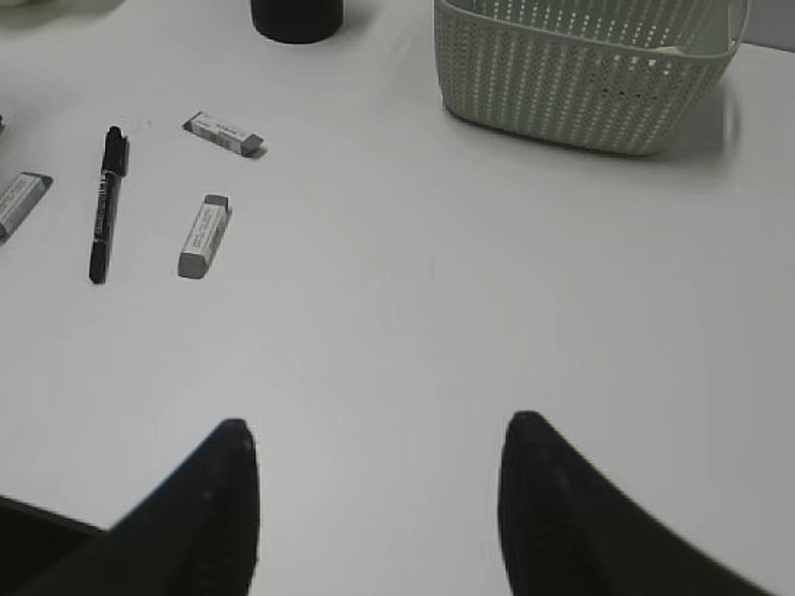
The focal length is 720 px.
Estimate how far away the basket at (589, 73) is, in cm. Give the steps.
True size ~ 18.3 cm
Edge pixels: (439, 77), (719, 77)
Size in the image = 719 - 439 = 280 px
Depth = focal length * true size / size in the image = 720 * 18.3 / 280 = 47.1 cm
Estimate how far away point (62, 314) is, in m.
0.409
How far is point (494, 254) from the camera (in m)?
0.450
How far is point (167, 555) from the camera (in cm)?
7.8
